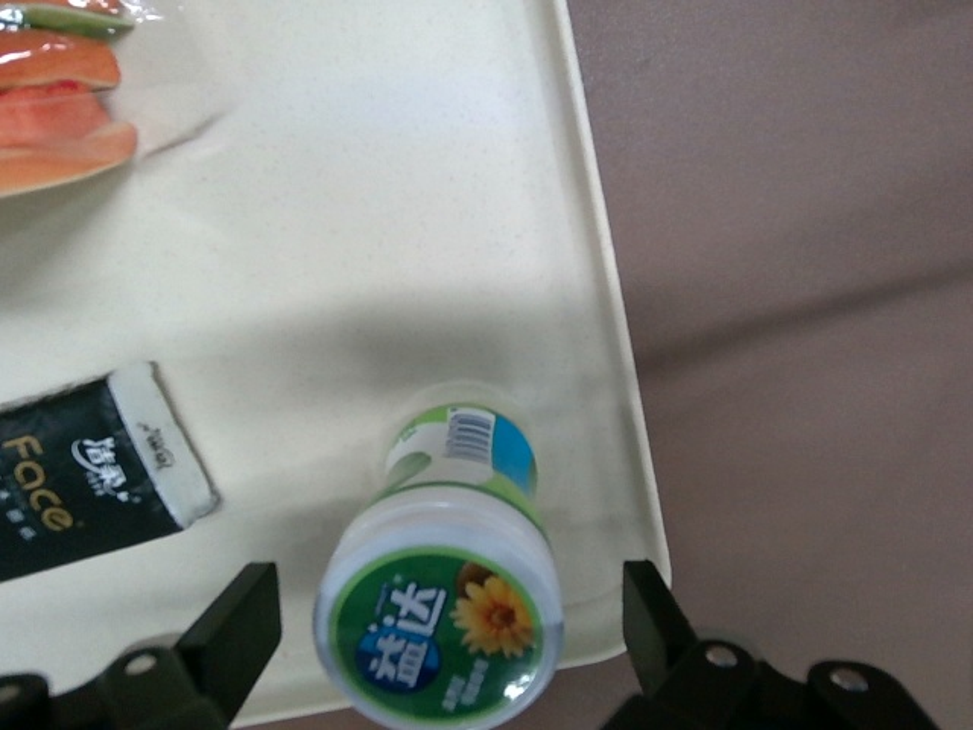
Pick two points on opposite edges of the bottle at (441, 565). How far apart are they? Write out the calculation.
True size ≈ 5.0 cm
Edges: (319, 588), (549, 545)
Size in the image = √((549 - 319)² + (588 - 545)²) = 234 px
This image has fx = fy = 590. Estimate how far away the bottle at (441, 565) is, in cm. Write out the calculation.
Depth = focal length × true size / size in the image = 590 × 5.0 / 234 = 12.6 cm
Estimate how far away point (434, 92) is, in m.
0.172
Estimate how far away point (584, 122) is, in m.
0.172
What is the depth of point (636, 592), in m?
0.122
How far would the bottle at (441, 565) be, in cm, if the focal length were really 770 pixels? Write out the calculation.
Depth = focal length × true size / size in the image = 770 × 5.0 / 234 = 16.5 cm
